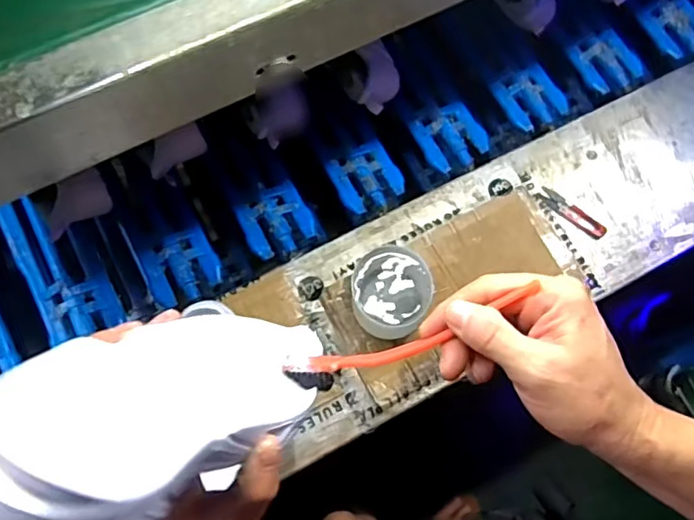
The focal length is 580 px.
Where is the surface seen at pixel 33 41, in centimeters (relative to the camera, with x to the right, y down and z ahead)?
(-21.2, -14.8, 42.3)

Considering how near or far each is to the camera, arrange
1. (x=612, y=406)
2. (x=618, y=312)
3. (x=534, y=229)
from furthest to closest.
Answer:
1. (x=618, y=312)
2. (x=534, y=229)
3. (x=612, y=406)

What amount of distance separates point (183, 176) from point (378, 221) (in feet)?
1.508

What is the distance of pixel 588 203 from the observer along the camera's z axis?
2.493ft

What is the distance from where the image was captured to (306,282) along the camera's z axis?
0.734m

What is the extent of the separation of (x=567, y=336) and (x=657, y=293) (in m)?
1.136

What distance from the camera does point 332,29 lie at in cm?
46.5

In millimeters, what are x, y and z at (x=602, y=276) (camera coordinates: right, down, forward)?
(334, 23, 730)

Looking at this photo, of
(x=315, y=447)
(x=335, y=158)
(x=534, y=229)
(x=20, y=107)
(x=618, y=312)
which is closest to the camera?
(x=20, y=107)

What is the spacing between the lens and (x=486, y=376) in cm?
32.7

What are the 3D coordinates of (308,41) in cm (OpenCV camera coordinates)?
(-2.8, -16.8, 46.3)

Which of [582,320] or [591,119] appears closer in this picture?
[582,320]

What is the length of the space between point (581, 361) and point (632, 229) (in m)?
0.531

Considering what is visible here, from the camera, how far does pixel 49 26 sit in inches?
16.90

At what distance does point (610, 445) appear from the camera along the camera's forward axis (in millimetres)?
292

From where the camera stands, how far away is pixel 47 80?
399mm

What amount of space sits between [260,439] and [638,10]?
0.918 meters

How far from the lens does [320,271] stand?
2.425ft

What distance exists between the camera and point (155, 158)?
2.591ft

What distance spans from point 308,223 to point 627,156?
0.448 meters

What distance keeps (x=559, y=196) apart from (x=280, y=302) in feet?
1.297

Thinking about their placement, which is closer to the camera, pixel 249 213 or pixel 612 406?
pixel 612 406
